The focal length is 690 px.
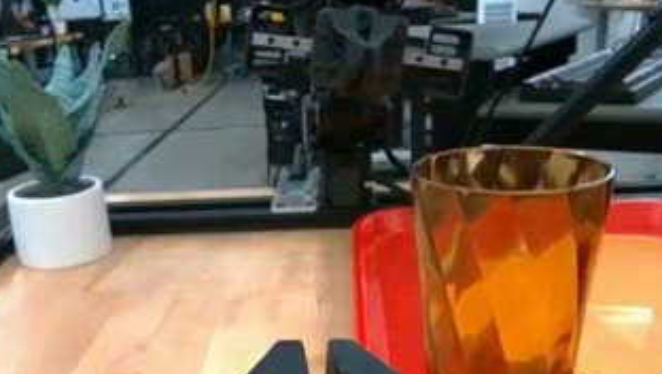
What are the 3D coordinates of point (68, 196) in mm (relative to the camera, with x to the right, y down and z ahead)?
(-259, 9, 658)

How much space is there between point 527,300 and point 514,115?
2.457 feet

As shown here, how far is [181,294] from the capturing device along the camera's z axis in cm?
59.7

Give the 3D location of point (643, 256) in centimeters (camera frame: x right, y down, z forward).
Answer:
(24.1, 5.5, 55.9)

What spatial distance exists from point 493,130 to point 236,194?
0.409 meters

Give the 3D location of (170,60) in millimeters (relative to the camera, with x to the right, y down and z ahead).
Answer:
(-1323, -1028, 5655)

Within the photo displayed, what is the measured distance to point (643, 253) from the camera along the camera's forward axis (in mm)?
561

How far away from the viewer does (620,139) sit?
2.992 ft

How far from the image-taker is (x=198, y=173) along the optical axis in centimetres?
418.5

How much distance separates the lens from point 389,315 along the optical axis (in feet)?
1.806

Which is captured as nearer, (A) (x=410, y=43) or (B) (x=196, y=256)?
(A) (x=410, y=43)

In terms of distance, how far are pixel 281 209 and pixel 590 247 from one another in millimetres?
473

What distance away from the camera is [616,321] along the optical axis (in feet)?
1.671

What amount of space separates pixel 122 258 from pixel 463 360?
1.476ft

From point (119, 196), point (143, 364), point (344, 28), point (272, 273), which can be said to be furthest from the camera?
point (119, 196)

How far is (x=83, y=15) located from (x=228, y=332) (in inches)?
211.27

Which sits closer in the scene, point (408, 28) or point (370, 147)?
point (408, 28)

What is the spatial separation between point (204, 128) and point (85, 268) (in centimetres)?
470.4

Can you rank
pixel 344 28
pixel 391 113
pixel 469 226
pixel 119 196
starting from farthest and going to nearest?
1. pixel 119 196
2. pixel 391 113
3. pixel 344 28
4. pixel 469 226

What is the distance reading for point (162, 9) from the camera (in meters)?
5.550

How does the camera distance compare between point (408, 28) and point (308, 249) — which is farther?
point (308, 249)

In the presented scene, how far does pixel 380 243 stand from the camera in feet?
2.314

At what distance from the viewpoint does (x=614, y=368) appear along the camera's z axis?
1.470ft
